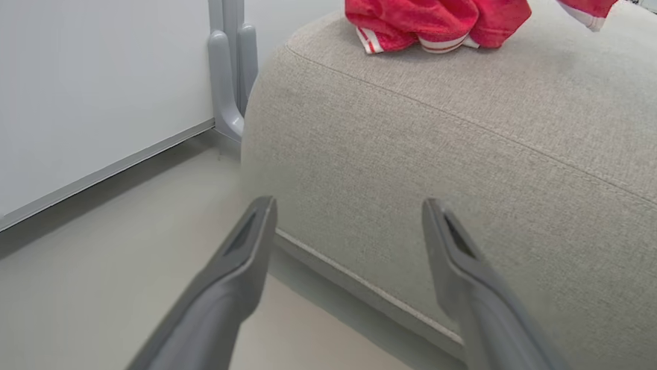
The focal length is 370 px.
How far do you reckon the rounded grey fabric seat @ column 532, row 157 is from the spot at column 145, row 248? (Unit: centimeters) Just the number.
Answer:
52.4
